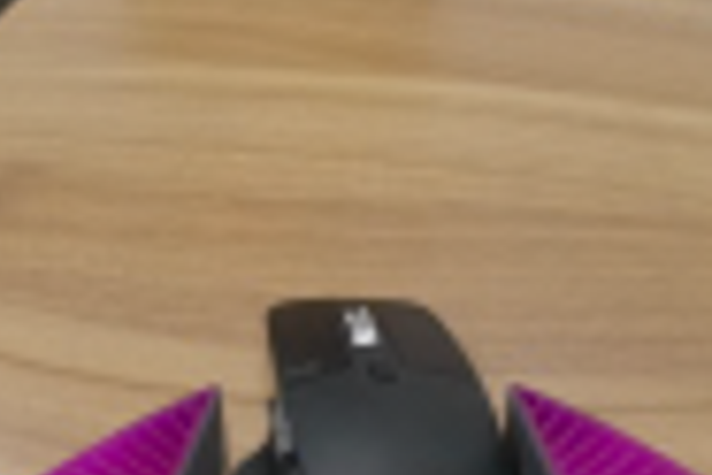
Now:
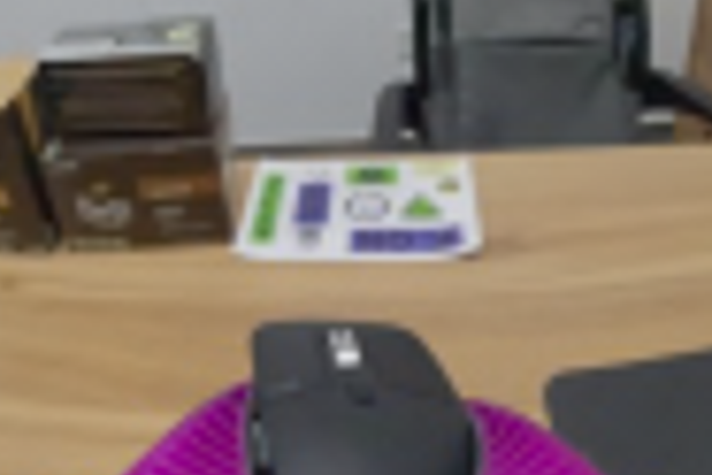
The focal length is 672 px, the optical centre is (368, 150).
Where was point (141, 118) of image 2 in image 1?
out of view
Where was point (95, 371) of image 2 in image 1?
[288, 38]
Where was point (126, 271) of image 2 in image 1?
out of view
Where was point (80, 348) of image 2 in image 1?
[266, 19]
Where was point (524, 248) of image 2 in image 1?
out of view
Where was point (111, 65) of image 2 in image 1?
out of view
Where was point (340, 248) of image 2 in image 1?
out of view
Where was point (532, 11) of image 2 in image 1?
out of view
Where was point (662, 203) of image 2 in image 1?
out of view
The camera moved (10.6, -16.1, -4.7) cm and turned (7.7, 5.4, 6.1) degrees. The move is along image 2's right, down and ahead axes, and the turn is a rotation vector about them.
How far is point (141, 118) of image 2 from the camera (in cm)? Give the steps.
Match in image 1: out of view, so can't triangulate
Depth by eye: about 48.6 cm
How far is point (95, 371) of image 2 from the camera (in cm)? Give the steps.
Match in image 1: (288, 38)
Lens distortion: too large to triangulate
Depth by eye: about 42.7 cm
